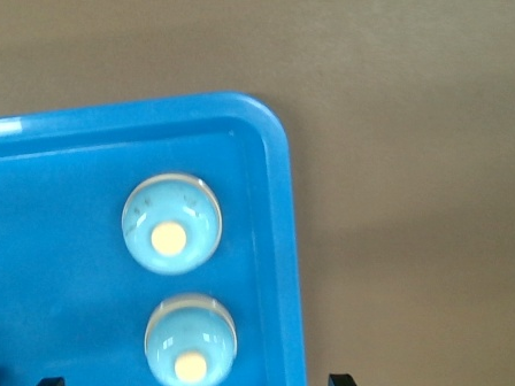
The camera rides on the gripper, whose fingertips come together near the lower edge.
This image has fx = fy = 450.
The along-axis distance from the fingertips to the blue tray at pixel (284, 288) works out to 12.0 cm.
Compared with the fingertips, the blue tray at pixel (284, 288) sits off to the side by 4.9 cm right.
In the end effector frame, the vertical misalignment between the approach axis and the blue tray at pixel (284, 288) is 0.4 cm up.
